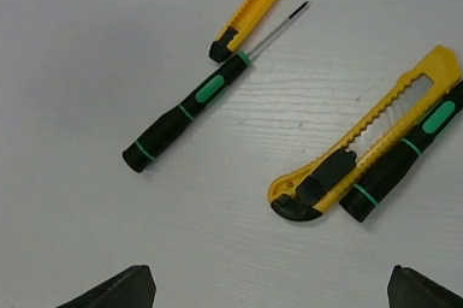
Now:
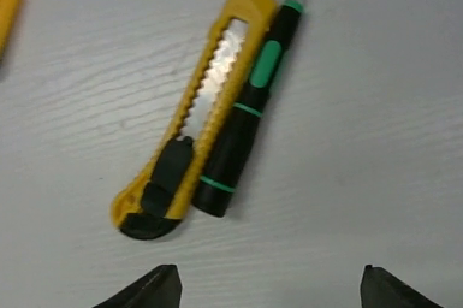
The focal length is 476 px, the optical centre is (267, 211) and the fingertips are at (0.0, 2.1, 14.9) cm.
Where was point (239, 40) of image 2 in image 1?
[422, 92]
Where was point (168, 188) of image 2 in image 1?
[324, 185]
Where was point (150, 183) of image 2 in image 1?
[311, 177]
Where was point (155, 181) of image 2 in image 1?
[315, 176]
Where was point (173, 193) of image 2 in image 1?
[327, 190]
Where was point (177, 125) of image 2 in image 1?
[348, 140]
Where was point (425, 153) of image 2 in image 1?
out of view
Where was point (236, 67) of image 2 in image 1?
[412, 112]
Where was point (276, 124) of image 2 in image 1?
[428, 166]
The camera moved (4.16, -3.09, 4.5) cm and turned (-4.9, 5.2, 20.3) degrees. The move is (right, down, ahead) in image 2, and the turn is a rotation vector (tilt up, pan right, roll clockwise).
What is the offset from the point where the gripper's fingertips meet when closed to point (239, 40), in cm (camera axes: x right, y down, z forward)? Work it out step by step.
In image 1: (422, 92)
Lens distortion: small
Without the rotation = (422, 92) rotated by (4.9, -5.2, -20.3) degrees = (322, 12)
Disparity in x = 322 − 239 = 83 px
Pixels from centre = 322 − 267 = 55 px
Depth = (focal length × move right − pixels from centre × move ahead) / disparity = (476 × 4.16 − 55 × 4.5) / 83 = (1980.16 − 247.5) / 83 = 1732.66 / 83 = 20.9 cm
Right of the camera = (x − centre x) × depth / focal length = (239 − 267) × 20.9 / 476 = -1.2 cm
Down from the camera = (y − centre y) × depth / focal length = (40 − 211) × 20.9 / 476 = -7.5 cm
Offset = (right, down, depth) − fingertips = (-1.2, -7.5, 20.9) − (0.0, 2.1, 14.9) = (-1.2, -9.6, 6.0) cm
Would the fingertips close on that exact spot? no
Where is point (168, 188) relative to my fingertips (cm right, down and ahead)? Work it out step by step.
In image 1: (324, 185)
Lens distortion: small
Without the rotation = (324, 185) rotated by (4.9, -5.2, -20.3) degrees = (262, 134)
Disparity in x = 262 − 168 = 94 px
Pixels from centre = 262 − 267 = -5 px
Depth = (focal length × move right − pixels from centre × move ahead) / disparity = (476 × 4.16 − (-5) × 4.5) / 94 = (1980.16 − (-22.5)) / 94 = 2002.66 / 94 = 21.3 cm
Right of the camera = (x − centre x) × depth / focal length = (168 − 267) × 21.3 / 476 = -4.4 cm
Down from the camera = (y − centre y) × depth / focal length = (188 − 211) × 21.3 / 476 = -1.0 cm
Offset = (right, down, depth) − fingertips = (-4.4, -1.0, 21.3) − (0.0, 2.1, 14.9) = (-4.4, -3.1, 6.4) cm
Would the fingertips close on that exact spot? no
